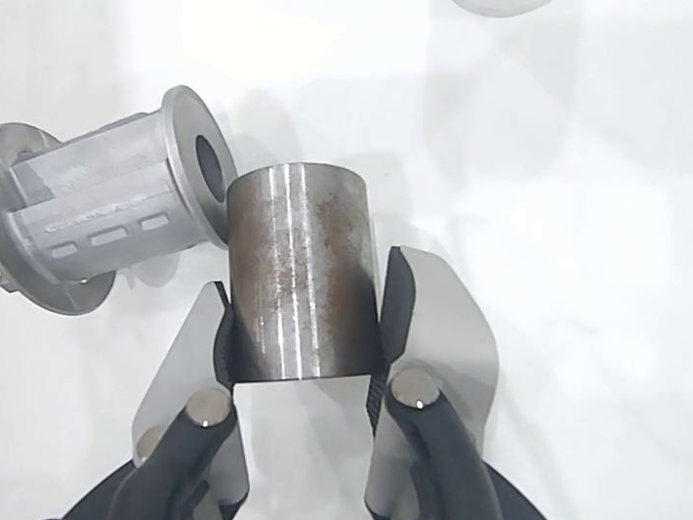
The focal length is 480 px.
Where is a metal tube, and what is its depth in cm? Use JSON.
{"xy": [299, 259], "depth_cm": 10.7}
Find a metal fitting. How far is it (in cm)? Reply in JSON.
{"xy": [94, 208], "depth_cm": 12.4}
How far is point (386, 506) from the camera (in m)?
0.089
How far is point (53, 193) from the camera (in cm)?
12.6
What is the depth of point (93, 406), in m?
0.187
